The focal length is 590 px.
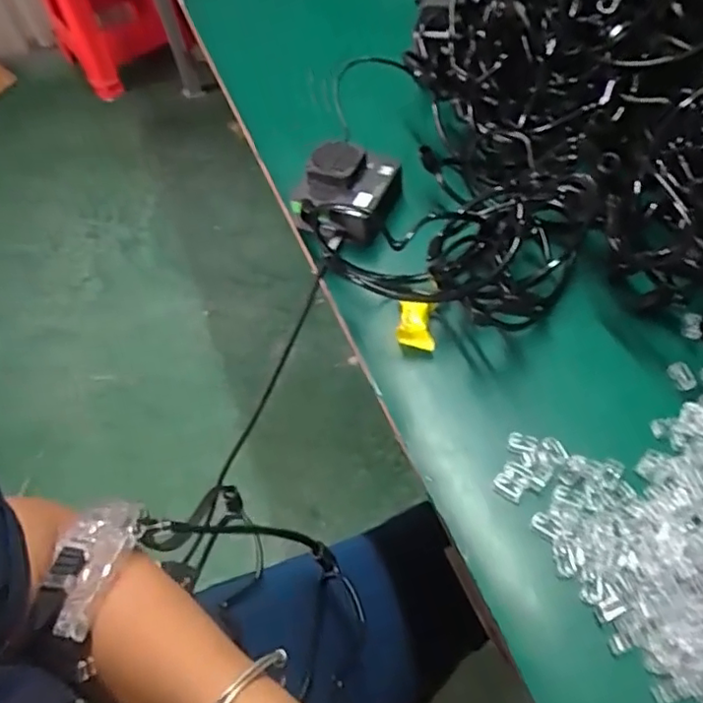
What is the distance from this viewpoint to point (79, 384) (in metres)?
1.416

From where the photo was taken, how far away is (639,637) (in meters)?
0.296

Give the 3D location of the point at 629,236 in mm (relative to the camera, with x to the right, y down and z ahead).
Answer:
(189, -78, 388)

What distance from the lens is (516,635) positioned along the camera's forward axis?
314 millimetres

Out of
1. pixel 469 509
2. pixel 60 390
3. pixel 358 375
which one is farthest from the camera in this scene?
pixel 60 390

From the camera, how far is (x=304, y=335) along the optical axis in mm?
1358

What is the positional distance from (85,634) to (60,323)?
4.702 ft

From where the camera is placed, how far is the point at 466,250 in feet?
1.479

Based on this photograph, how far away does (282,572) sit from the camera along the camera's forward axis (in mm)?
501

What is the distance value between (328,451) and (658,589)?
0.929 metres

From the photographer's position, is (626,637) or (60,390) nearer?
(626,637)

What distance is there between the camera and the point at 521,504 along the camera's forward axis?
0.347m

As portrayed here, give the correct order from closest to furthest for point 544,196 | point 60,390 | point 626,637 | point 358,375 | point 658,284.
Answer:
point 626,637, point 658,284, point 544,196, point 358,375, point 60,390

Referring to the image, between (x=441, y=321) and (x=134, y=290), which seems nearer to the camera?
(x=441, y=321)

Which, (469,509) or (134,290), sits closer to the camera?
(469,509)

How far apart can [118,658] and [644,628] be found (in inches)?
10.35

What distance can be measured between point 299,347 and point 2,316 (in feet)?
2.900

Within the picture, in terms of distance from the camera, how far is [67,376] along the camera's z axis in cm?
146.0

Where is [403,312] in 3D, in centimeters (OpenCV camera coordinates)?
(3.7, -2.8, 41.5)

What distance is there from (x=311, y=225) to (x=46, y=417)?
3.932 feet

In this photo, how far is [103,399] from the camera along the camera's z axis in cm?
136.1

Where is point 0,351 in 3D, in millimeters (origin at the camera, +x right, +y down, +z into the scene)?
(-900, 0, 1553)

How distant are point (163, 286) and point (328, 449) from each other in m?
0.682
